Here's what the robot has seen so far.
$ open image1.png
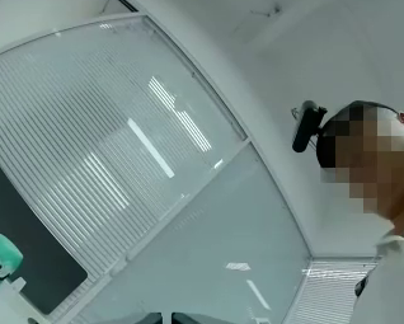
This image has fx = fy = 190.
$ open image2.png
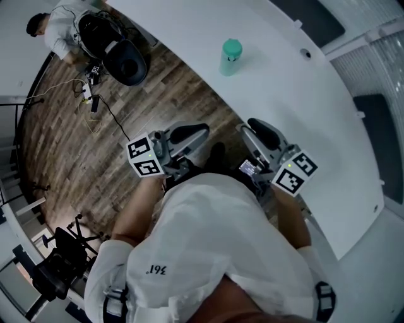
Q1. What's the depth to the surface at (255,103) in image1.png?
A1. Close to 69.7 inches.

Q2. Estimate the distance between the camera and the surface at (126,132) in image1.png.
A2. It's 37.8 inches away.

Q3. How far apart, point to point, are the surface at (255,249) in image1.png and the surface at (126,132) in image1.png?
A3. They're about 42.6 inches apart.

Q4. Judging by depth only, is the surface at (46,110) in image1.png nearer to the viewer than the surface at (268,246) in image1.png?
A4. Yep.

